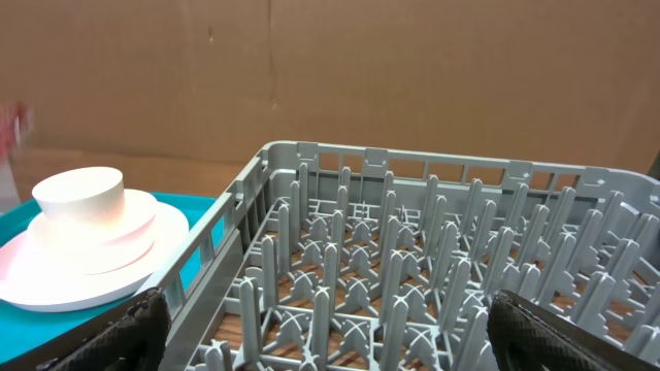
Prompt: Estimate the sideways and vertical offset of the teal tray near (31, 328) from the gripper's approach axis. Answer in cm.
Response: 26.0cm to the left, 16.5cm down

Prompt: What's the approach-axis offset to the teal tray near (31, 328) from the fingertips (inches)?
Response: 5.5in

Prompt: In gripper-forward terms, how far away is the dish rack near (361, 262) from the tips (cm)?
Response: 22.4cm

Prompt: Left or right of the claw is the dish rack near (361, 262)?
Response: right

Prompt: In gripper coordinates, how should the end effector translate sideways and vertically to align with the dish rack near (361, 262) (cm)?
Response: 3.6cm to the right, 15.7cm down

